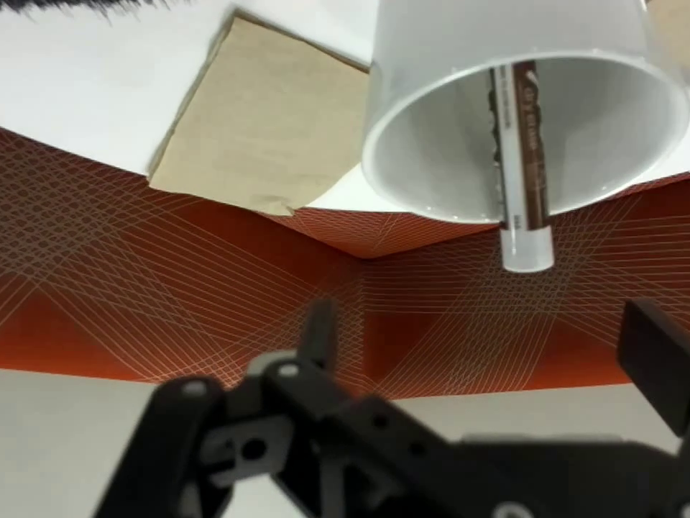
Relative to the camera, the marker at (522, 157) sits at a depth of 18.2 cm.
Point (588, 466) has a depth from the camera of 8.7 cm.
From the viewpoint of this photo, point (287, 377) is 11.4 cm away.
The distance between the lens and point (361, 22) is 23.1 cm.
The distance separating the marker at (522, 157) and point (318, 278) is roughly 112.8 cm.
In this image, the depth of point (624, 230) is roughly 101.2 cm.
